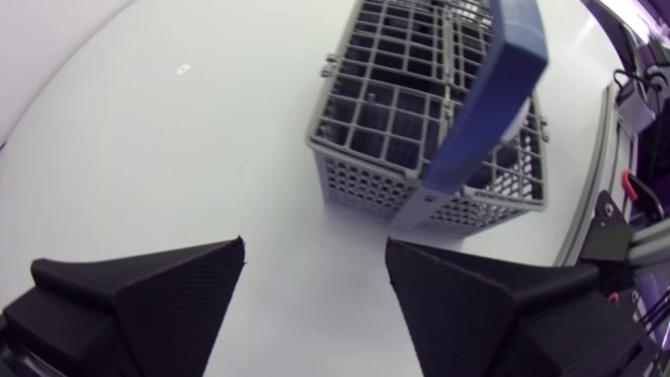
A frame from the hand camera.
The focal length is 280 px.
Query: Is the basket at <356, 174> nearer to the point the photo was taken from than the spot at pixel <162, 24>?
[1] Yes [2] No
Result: 1
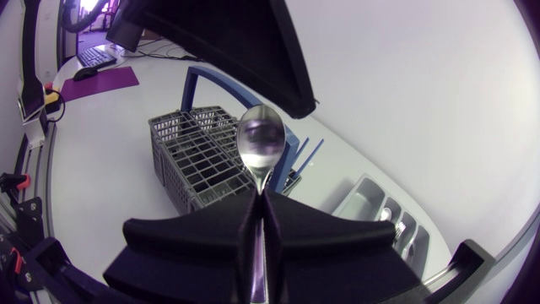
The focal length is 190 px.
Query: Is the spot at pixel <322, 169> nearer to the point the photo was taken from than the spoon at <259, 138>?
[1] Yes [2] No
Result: 2
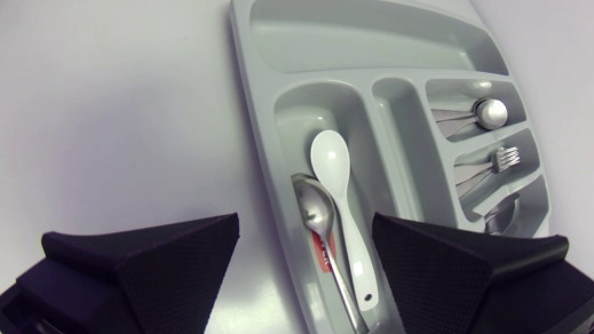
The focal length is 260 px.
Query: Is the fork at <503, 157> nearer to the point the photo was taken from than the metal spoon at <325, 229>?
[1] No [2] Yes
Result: 1
